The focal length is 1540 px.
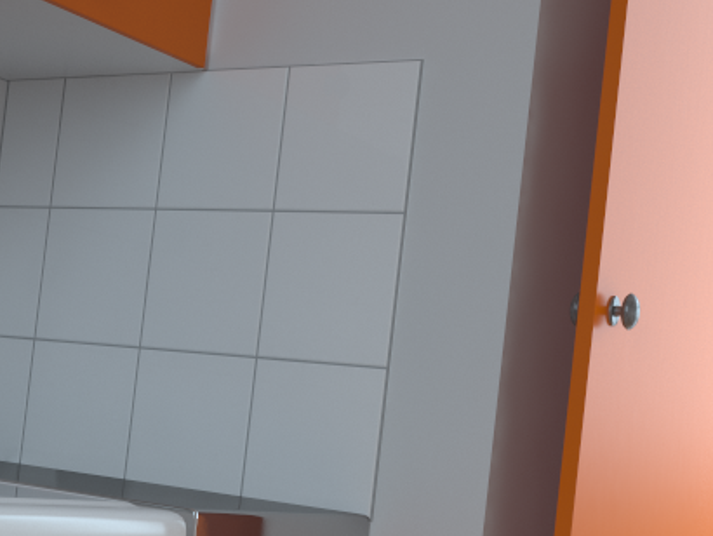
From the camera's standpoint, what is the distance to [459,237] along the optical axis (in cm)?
183

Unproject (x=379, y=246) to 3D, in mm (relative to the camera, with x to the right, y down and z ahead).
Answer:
(27, -26, 1878)

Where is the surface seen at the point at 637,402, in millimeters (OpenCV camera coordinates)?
(322, 157, 1819)

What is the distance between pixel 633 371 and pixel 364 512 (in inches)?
13.8

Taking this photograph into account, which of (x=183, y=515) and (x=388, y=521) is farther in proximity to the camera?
(x=388, y=521)

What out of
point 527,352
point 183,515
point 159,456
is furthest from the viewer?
point 159,456

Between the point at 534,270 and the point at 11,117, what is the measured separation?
32.3 inches

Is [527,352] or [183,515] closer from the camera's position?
[183,515]

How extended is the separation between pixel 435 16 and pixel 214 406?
1.82 feet

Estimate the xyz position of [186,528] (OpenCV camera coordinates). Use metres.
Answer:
(-0.17, 0.26, 1.52)

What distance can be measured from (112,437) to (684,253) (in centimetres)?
77

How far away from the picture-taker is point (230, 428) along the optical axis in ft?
6.37

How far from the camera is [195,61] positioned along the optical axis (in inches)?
79.5

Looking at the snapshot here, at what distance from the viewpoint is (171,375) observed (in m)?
2.00

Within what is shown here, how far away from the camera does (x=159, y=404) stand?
78.8 inches

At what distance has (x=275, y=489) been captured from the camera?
190 cm

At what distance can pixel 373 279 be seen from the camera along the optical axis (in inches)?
73.8

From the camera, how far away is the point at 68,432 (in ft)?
6.79

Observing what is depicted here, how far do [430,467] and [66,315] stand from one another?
59 cm

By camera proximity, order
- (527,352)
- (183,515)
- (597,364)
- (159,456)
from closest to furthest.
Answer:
(183,515) < (597,364) < (527,352) < (159,456)

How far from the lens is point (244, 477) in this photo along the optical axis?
192cm

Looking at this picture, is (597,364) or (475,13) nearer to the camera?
(597,364)

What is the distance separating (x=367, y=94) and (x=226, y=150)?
0.69 feet
